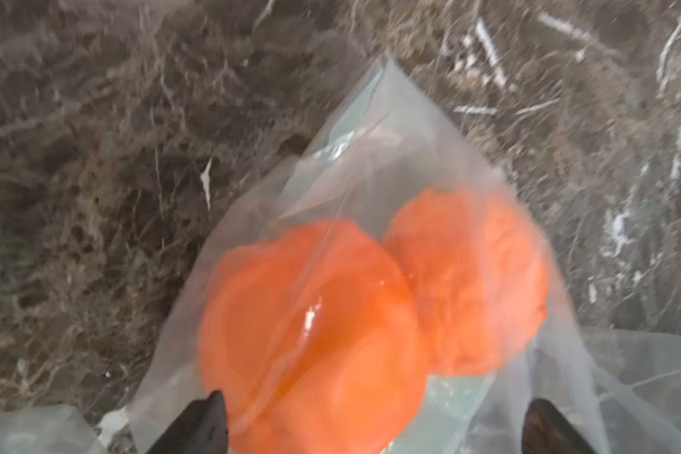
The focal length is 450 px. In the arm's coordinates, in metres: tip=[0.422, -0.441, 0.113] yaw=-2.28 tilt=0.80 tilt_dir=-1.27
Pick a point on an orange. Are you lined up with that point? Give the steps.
Orange: at (310, 349)
Where the gripper would land if lowered straight down: (314, 386)
Error right in the image ≈ 0.000 m
Error up in the image ≈ 0.009 m
Image right, in the arm's axes = (cos(yaw), sin(yaw)) = (cos(-2.28), sin(-2.28)) = (-0.651, -0.759)
Image up, in the arm's axes = (-sin(yaw), cos(yaw)) = (0.759, -0.651)
Move = error right × image right + error up × image up = 0.000 × (-0.651, -0.759) + 0.009 × (0.759, -0.651) = (0.007, -0.006) m
New position = tip + move = (0.422, -0.441) + (0.007, -0.006) = (0.429, -0.447) m
Length of the move = √(0.007² + (-0.006)²) = 0.009 m
Lined up (within 0.02 m)? 0.009 < 0.02, so yes
